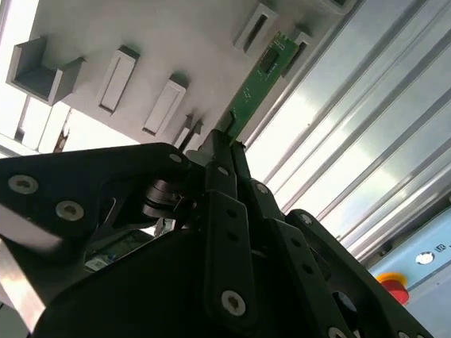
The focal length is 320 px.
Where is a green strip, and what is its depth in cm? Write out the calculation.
Position in the image: (275, 59)
Edge pixels: (225, 132), (288, 40)
Apparent span = sqrt((288 - 225)^2 + (132 - 40)^2) = 112 px
Actual span ≈ 5.6 cm
Distance = focal length * actual span / apparent span = 320 * 5.6 / 112 = 16.0 cm
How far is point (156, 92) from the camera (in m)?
0.277
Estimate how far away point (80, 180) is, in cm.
8.5
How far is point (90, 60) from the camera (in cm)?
26.7
